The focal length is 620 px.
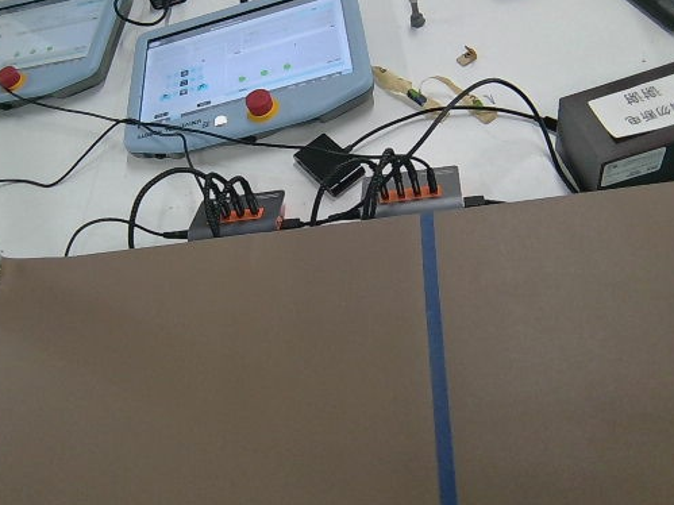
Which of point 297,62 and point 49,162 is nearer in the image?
point 297,62

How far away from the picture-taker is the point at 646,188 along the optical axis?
0.447m

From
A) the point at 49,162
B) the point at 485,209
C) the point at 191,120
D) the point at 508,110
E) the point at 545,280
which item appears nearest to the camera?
the point at 545,280

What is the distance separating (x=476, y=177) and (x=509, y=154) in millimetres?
41

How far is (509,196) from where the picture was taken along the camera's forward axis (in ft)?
1.933

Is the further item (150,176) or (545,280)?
(150,176)

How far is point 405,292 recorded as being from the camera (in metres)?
0.447

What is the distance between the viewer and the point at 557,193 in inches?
22.82

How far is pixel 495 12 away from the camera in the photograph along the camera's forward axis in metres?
0.721

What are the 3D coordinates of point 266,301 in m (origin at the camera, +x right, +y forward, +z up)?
(-0.053, 0.468, -0.037)

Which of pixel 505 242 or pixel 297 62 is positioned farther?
pixel 297 62

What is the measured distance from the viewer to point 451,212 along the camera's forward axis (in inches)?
18.57

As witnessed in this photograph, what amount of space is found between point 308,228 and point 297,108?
22.3 centimetres

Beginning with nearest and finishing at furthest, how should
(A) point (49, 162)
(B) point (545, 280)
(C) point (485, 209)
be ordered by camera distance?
(B) point (545, 280) → (C) point (485, 209) → (A) point (49, 162)

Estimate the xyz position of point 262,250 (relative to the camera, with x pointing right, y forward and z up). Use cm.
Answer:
(-5.9, 49.3, 0.2)

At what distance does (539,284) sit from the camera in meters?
0.428

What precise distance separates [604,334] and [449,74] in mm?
380

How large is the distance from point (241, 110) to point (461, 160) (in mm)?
248

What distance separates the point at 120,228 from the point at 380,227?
33.5 centimetres

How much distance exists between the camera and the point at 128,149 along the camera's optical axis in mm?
704

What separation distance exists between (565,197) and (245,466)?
290 mm

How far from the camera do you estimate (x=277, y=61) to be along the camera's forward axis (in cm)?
72.1

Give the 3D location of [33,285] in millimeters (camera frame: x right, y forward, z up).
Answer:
(-262, 527, -29)
